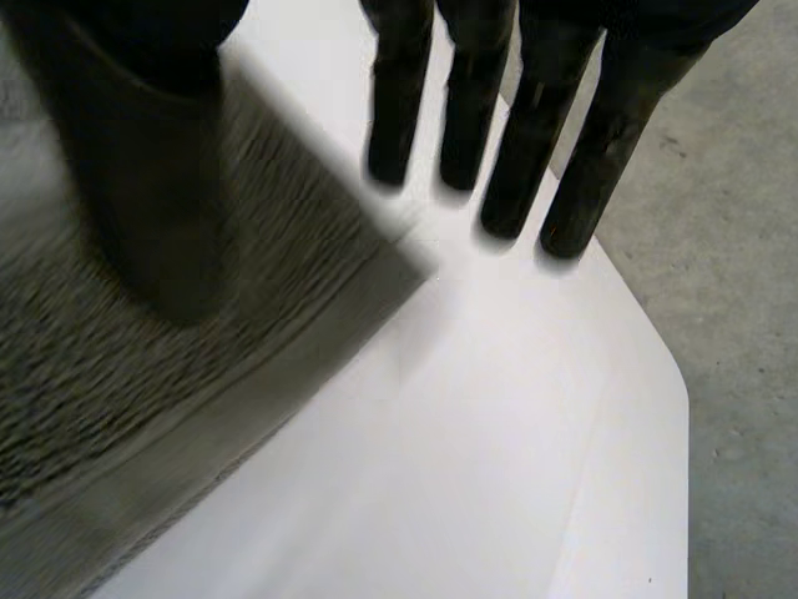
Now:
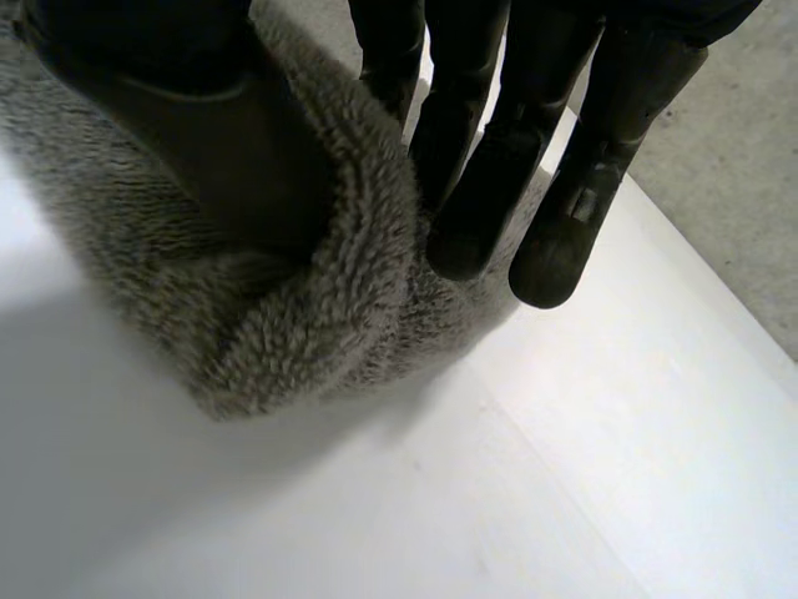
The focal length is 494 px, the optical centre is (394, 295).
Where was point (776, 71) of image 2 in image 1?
out of view
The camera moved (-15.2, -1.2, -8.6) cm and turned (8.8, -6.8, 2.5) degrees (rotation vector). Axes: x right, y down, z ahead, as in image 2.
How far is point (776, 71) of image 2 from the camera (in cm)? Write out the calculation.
Same point in image 1: out of view, so can't triangulate
Depth by eye ≈ 52.3 cm
